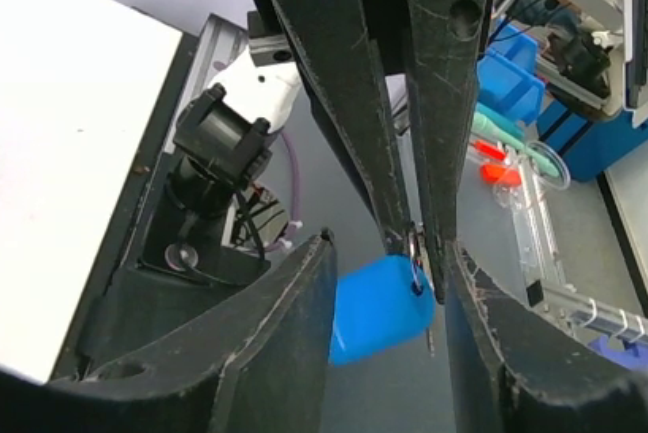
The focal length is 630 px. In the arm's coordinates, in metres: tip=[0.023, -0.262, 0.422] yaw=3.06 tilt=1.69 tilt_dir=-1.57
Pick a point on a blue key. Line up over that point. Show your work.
Blue key: at (373, 314)
Where the gripper would land: (352, 283)
Gap right in the image ≈ 0.007 m
Gap up in the image ≈ -0.005 m
Image right, in the arm's axes = (cos(yaw), sin(yaw)) = (cos(3.06), sin(3.06)) = (-0.997, 0.082)
Image up, in the arm's axes = (-sin(yaw), cos(yaw)) = (-0.082, -0.997)
Move = gap right × image right + gap up × image up = 0.007 × (-0.997, 0.082) + (-0.005) × (-0.082, -0.997) = (-0.007, 0.006) m
New position = tip + move = (0.023, -0.262) + (-0.007, 0.006) = (0.016, -0.256) m
Length of the move = √((-0.007)² + 0.006²) = 0.009 m
Lined up to begin with (within 0.02 m)? 0.009 < 0.02, so yes
